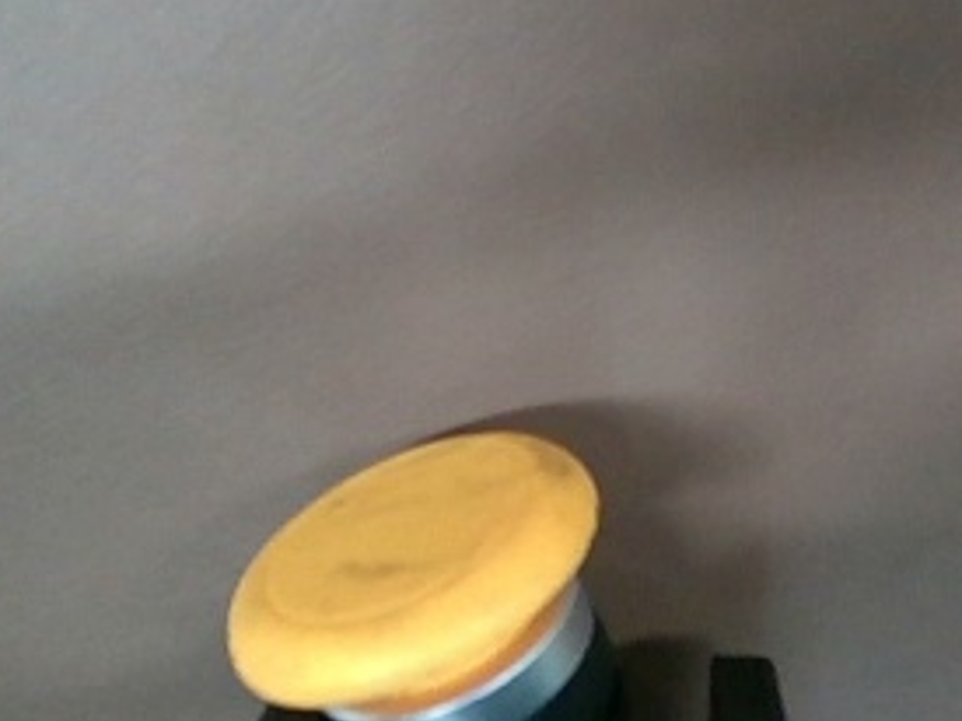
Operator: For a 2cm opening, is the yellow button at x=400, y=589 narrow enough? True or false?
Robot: false
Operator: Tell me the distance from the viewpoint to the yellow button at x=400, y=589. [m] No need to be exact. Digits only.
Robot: 0.13
